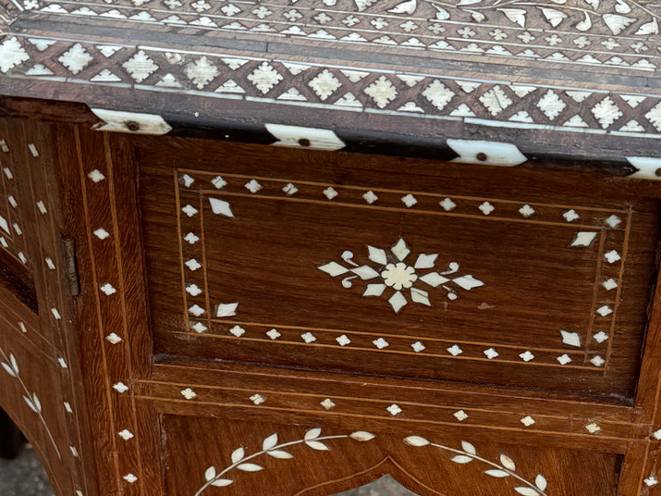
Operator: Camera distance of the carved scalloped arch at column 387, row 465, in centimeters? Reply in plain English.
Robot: The estimated depth of the carved scalloped arch at column 387, row 465 from the camera is 85.4 centimeters.
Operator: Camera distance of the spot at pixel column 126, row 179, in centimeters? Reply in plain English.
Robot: The estimated depth of the spot at pixel column 126, row 179 from the camera is 76.0 centimeters.
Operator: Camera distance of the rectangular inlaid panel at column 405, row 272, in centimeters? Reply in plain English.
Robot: The estimated depth of the rectangular inlaid panel at column 405, row 272 from the camera is 78.6 centimeters.
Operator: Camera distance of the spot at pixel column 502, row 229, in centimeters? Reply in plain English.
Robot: The estimated depth of the spot at pixel column 502, row 229 from the camera is 77.3 centimeters.
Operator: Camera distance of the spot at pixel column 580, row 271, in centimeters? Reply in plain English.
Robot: The estimated depth of the spot at pixel column 580, row 271 from the camera is 78.3 centimeters.
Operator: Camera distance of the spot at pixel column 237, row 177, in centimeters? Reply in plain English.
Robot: The estimated depth of the spot at pixel column 237, row 177 from the camera is 76.3 centimeters.
